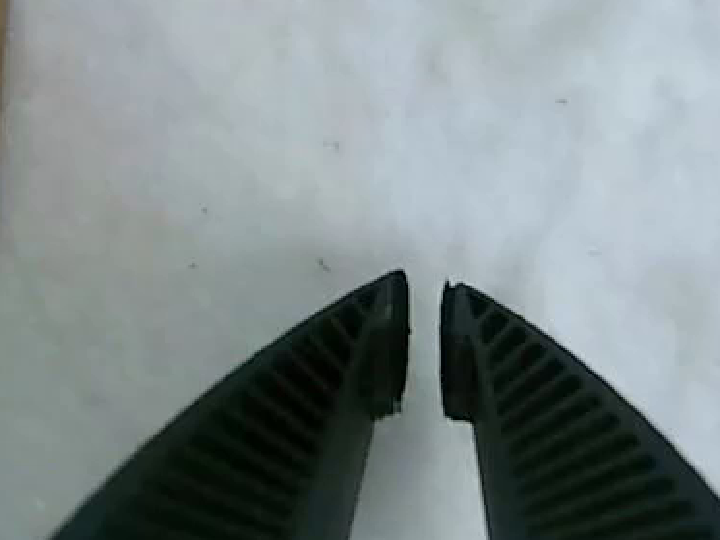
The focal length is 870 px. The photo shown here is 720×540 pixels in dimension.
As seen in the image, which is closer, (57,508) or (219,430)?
(219,430)

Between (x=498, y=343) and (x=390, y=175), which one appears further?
(x=390, y=175)

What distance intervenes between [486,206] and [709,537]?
0.098 meters

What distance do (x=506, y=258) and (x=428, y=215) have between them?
1.8 centimetres

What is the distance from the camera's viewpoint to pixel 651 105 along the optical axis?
178mm

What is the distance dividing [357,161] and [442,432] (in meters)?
0.058

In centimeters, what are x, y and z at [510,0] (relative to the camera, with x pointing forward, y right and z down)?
(17.7, 3.1, -5.6)

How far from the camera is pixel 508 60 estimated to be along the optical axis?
0.579 ft

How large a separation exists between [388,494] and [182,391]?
0.046m

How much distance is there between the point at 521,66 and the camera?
17.7cm

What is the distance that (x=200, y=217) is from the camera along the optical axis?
182 millimetres

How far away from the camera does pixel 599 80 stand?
0.180 m

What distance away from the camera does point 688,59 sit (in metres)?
0.178

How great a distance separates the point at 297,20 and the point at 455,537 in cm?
11.0

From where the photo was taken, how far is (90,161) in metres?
0.184

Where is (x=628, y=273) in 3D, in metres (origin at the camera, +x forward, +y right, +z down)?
(0.181, 0.057, 0.001)

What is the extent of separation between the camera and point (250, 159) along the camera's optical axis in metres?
0.178

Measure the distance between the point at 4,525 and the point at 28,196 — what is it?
0.064m

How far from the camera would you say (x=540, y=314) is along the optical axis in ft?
0.589

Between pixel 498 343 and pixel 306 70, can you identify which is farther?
pixel 306 70

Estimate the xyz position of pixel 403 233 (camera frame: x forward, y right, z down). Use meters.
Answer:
(0.178, 0.009, -0.007)
